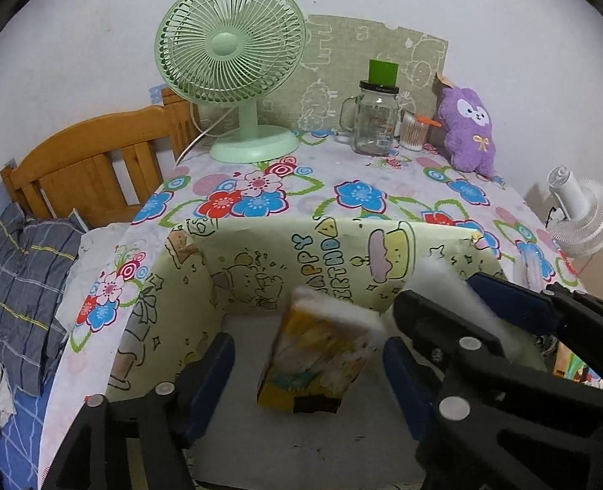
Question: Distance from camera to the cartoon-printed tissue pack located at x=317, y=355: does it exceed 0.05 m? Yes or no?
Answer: Yes.

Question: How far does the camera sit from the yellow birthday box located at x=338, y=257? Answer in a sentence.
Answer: The distance from the camera to the yellow birthday box located at x=338, y=257 is 0.156 m.

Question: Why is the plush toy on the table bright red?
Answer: The plush toy isn't red, it's purple.

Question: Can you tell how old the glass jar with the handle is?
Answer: No, I can't tell its age.

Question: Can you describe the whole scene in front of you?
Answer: A black gripper is over an open box with pale yellow cartoon-printed sides, and a colourful printed packet is between its fingers. The box is on a table with a flowery cloth, along with a pale green fan, a glass jar and a purple plush toy. A wooden bed frame with dark checked bedding is on the left.

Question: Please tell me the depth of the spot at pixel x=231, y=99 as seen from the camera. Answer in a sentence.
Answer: The depth at the spot at pixel x=231, y=99 is 0.340 m.

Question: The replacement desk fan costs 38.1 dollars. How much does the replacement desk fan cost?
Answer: The replacement desk fan costs 38.1 dollars.

